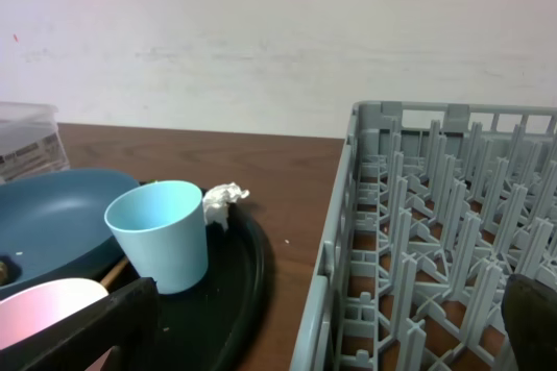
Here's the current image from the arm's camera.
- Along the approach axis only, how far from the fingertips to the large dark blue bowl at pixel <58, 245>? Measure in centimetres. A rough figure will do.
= 23
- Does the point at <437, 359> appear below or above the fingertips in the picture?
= below
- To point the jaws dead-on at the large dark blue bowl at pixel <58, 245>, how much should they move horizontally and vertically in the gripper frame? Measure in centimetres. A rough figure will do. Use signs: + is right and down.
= [-30, 14]
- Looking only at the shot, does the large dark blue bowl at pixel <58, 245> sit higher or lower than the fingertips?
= higher
